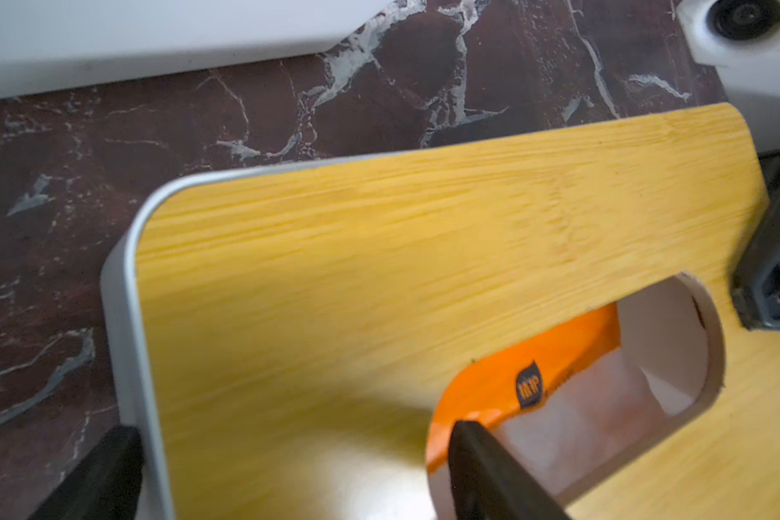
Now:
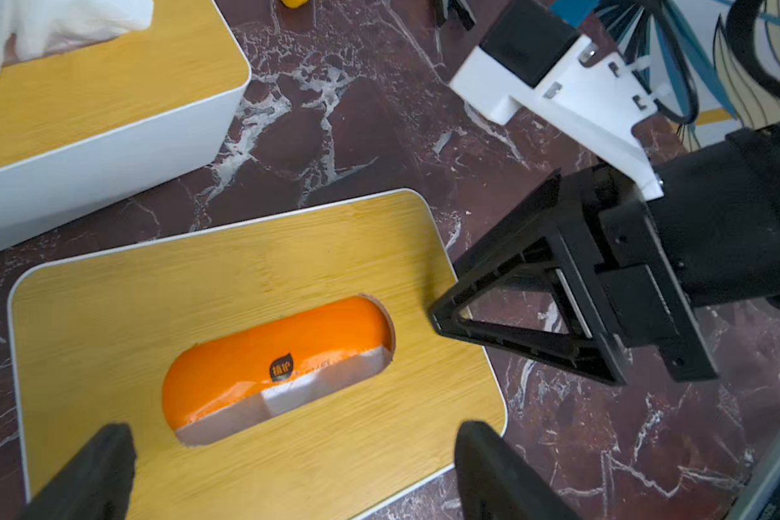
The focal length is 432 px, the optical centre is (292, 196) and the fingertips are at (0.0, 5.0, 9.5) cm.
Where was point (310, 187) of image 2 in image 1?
[436, 123]
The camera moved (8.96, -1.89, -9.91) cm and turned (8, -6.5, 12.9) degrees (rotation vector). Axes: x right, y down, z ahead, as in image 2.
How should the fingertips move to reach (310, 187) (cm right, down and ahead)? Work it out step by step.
In image 1: (436, 123)
Lens distortion: small
With the camera's turn undone = (436, 123) rotated by (-8, 6.5, -12.9) degrees = (475, 145)
Parallax in x = 475 - 310 = 165 px
Pixels from centre = 475 - 292 = 183 px
Depth = (focal length * move right - pixels from centre * move ahead) / parallax = (432 * 8.96 - 183 * (-9.91)) / 165 = (3870.72 - (-1813.53)) / 165 = 5684.25 / 165 = 34.5 cm
Right of the camera = (x - centre x) * depth / focal length = (310 - 292) * 34.5 / 432 = 1.4 cm
Down from the camera = (y - centre y) * depth / focal length = (187 - 196) * 34.5 / 432 = -0.7 cm
Offset = (right, down, depth) - fingertips = (1.4, -0.7, 34.5) - (0.0, 5.0, 9.5) = (1.4, -5.7, 25.0) cm
Between the fingers? no
